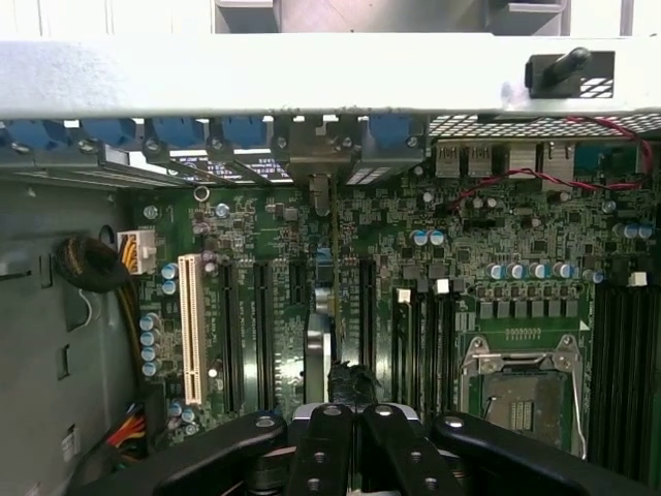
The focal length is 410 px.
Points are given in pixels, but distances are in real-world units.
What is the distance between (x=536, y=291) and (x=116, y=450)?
0.245m

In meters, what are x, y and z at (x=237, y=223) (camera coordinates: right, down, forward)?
(-0.054, -0.017, 0.237)

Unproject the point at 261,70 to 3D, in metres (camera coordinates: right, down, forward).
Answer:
(-0.014, -0.038, 0.086)

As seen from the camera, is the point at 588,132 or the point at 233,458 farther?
the point at 588,132

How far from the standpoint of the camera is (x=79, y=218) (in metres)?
0.195

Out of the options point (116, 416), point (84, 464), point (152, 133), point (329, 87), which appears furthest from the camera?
point (116, 416)

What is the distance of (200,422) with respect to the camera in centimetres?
24.7

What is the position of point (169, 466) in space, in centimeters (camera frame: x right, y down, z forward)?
(-3.3, 4.4, 8.2)

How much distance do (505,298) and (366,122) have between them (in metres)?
0.166

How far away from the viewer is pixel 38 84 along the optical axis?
8.5cm

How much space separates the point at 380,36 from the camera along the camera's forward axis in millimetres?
85

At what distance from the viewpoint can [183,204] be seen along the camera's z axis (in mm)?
236

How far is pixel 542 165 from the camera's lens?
0.209m

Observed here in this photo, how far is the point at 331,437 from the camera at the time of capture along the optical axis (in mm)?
93

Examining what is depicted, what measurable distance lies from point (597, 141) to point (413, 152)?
0.136 metres

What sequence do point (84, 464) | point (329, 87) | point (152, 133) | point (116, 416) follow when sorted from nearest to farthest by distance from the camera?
point (329, 87) < point (152, 133) < point (84, 464) < point (116, 416)

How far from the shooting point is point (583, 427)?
0.825 feet

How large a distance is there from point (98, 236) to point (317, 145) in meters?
0.148

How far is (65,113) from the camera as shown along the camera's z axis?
0.284 ft

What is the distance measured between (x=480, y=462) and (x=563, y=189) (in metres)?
0.166

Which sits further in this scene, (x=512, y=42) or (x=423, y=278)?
(x=423, y=278)

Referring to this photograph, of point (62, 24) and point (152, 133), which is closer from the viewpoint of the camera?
point (152, 133)

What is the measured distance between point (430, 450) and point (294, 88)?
0.083 meters
